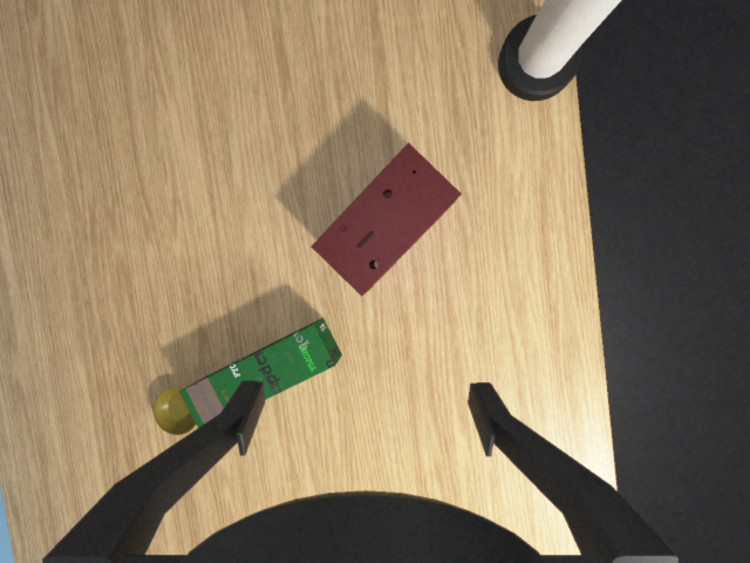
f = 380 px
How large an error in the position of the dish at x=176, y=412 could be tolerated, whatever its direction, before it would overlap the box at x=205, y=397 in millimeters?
11 mm
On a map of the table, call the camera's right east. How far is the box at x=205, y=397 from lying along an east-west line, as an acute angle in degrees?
27°
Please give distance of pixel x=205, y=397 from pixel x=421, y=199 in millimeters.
340 mm
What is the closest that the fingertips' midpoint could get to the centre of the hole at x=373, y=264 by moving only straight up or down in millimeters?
48 mm
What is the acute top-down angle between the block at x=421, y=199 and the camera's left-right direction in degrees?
46°
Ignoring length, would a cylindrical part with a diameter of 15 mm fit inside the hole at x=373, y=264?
no
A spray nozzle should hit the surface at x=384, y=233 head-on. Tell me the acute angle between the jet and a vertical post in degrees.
0°
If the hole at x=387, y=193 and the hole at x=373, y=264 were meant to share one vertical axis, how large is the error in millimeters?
77 mm
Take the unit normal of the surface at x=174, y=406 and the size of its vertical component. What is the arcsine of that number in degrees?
88°
